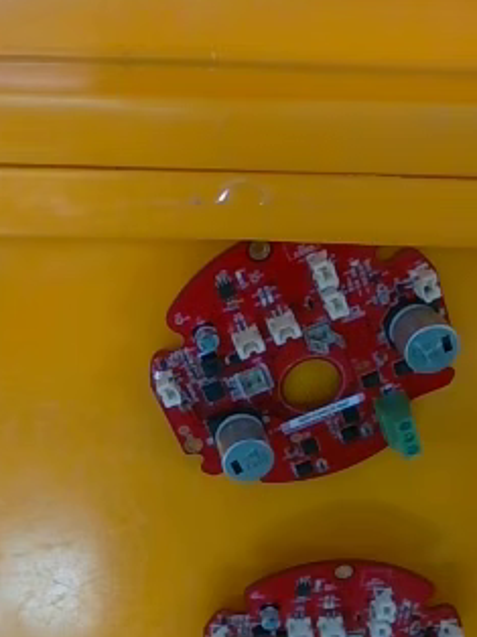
What's the depth of the spot at pixel (283, 211) in this frame in inches? Just the number.
7.0
Between the spot at pixel (224, 597) and the spot at pixel (327, 118), which is nearer the lens?
spot at pixel (327, 118)
If you measured straight from the spot at pixel (201, 337) to the spot at pixel (283, 211) with a ruler, what would you get in inches? Just the number.
2.8
Where along the depth axis is the spot at pixel (386, 518), counting from the camera in inches? Just the number.
11.2
